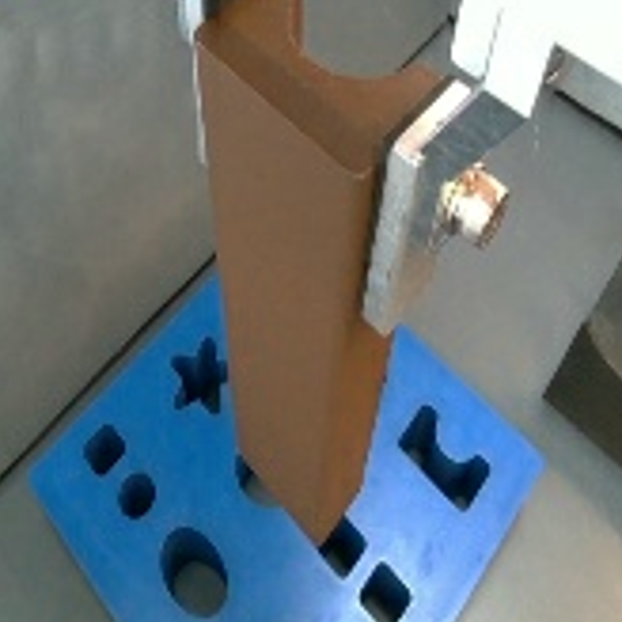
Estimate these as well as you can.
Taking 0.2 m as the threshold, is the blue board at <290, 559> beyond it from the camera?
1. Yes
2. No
1.
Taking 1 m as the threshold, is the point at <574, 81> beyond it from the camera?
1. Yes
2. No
2.
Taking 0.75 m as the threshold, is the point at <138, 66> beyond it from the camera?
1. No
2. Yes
1.
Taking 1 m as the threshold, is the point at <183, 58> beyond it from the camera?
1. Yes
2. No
2.
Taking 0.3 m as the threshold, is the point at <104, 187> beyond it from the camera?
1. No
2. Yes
2.
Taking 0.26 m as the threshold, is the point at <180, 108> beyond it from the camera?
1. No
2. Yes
2.
